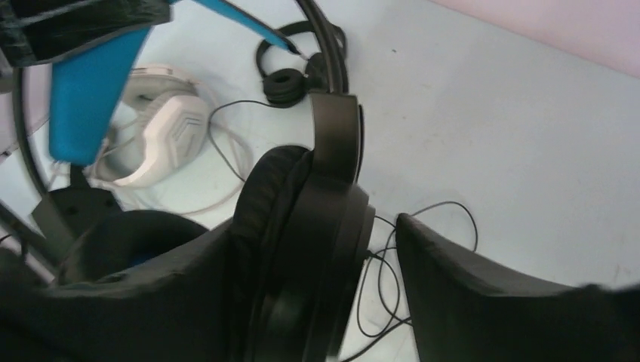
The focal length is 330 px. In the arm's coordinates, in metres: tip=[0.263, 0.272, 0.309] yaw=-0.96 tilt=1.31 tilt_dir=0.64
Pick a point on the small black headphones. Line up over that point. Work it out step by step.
Small black headphones: pixel (287, 84)
Spot straight below the gripper: (321, 220)
Offset right in the image ≈ -0.078 m
Offset up in the image ≈ 0.291 m
Image right, in the arm's axes = (cos(yaw), sin(yaw)) = (cos(-0.96), sin(-0.96)) = (0.574, -0.819)
Image up, in the arm's axes = (-sin(yaw), cos(yaw)) = (0.819, 0.574)
Move = offset right · image right + offset up · image up = -0.078 · (0.574, -0.819) + 0.291 · (0.819, 0.574) = (0.194, 0.231) m
Goal = tip + move = (0.263, 0.272) + (0.194, 0.231) = (0.457, 0.503) m
Length of the move = √(0.194² + 0.231²) = 0.302 m
Lined up already (within 0.02 m)? 0.302 ≥ 0.02, so no
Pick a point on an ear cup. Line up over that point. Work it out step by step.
Ear cup: pixel (139, 234)
Spot straight below the gripper: (321, 220)
Offset right in the image ≈ -0.095 m
Offset up in the image ≈ -0.001 m
Image right, in the arm's axes = (cos(yaw), sin(yaw)) = (cos(-0.96), sin(-0.96)) = (0.574, -0.819)
Image up, in the arm's axes = (-sin(yaw), cos(yaw)) = (0.819, 0.574)
Move = offset right · image right + offset up · image up = -0.095 · (0.574, -0.819) + (-0.001) · (0.819, 0.574) = (-0.055, 0.077) m
Goal = tip + move = (0.263, 0.272) + (-0.055, 0.077) = (0.208, 0.349) m
Length of the move = √((-0.055)² + 0.077²) = 0.095 m
Lined up already (within 0.02 m)? 0.095 ≥ 0.02, so no
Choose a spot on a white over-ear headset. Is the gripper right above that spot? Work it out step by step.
White over-ear headset: pixel (161, 93)
Spot straight below the gripper: (321, 220)
Offset right in the image ≈ -0.243 m
Offset up in the image ≈ 0.248 m
Image right, in the arm's axes = (cos(yaw), sin(yaw)) = (cos(-0.96), sin(-0.96)) = (0.574, -0.819)
Image up, in the arm's axes = (-sin(yaw), cos(yaw)) = (0.819, 0.574)
Move = offset right · image right + offset up · image up = -0.243 · (0.574, -0.819) + 0.248 · (0.819, 0.574) = (0.064, 0.341) m
Goal = tip + move = (0.263, 0.272) + (0.064, 0.341) = (0.327, 0.613) m
Length of the move = √(0.064² + 0.341²) = 0.347 m
Lined up (within 0.02 m)? 0.347 ≥ 0.02, so no
